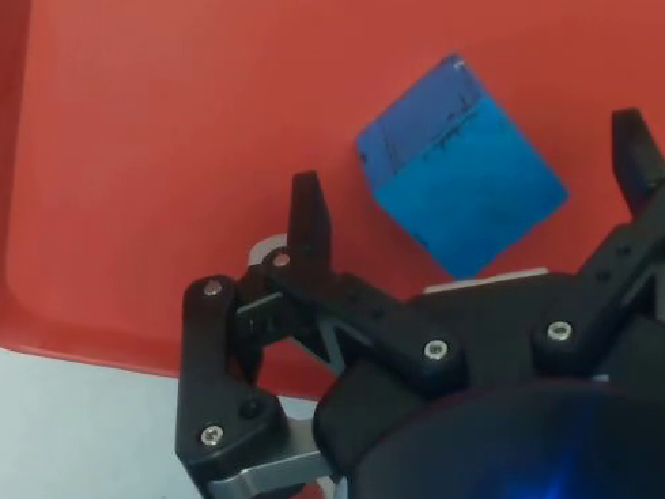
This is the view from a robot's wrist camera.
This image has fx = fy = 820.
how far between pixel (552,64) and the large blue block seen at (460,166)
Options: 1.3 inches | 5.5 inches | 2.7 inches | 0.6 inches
2.7 inches
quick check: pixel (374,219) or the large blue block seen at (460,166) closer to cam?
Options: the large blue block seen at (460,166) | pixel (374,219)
the large blue block seen at (460,166)
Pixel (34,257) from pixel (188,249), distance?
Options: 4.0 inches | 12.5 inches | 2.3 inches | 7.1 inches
2.3 inches
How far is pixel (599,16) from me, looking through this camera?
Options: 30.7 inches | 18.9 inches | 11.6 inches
11.6 inches
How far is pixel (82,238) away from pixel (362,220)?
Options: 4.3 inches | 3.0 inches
4.3 inches
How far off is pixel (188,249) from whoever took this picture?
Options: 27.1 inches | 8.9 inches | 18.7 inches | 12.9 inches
12.9 inches
